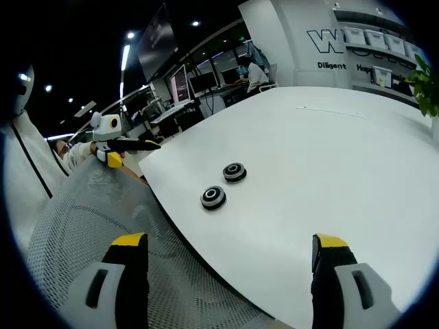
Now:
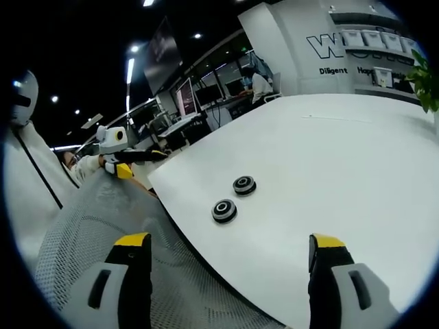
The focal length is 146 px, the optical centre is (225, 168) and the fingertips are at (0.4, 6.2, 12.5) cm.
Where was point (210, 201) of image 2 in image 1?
[199, 187]
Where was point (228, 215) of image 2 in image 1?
[217, 202]
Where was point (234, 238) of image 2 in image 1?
[224, 226]
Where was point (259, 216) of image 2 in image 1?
[249, 205]
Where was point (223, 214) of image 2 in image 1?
[212, 201]
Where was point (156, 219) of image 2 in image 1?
[146, 207]
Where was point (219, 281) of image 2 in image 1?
[209, 271]
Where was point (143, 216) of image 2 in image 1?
[134, 204]
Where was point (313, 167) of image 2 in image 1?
[305, 158]
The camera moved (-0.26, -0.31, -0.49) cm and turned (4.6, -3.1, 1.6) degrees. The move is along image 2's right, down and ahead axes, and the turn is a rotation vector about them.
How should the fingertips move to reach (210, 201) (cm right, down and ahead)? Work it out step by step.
Same point in image 1: (199, 187)
Lens distortion: small
Without the rotation = (199, 187) rotated by (-4.6, 3.1, -1.6) degrees = (207, 199)
Disparity in x = 207 - 210 = -3 px, too small to triangulate
Depth ≈ 29.5 cm
Right of the camera = (x - centre x) · depth / focal length = (210 - 225) · 29.5 / 146 = -3.0 cm
Down from the camera = (y - centre y) · depth / focal length = (201 - 168) · 29.5 / 146 = 6.7 cm
Offset = (right, down, depth) - fingertips = (-3.0, 6.7, 29.5) - (0.4, 6.2, 12.5) = (-3.4, 0.5, 17.0) cm
Between the fingers? no
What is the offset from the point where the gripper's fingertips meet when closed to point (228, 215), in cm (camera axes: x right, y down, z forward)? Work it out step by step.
Same point in image 1: (217, 202)
Lens distortion: small
Without the rotation = (217, 202) rotated by (-4.6, 3.1, -1.6) degrees = (226, 215)
Disparity in x = 226 - 228 = -2 px, too small to triangulate
Depth ≈ 22.3 cm
Right of the camera ≈ 0.6 cm
Down from the camera ≈ 7.5 cm
Offset = (right, down, depth) - fingertips = (0.6, 7.5, 22.3) - (0.4, 6.2, 12.5) = (0.2, 1.3, 9.8) cm
Between the fingers? no
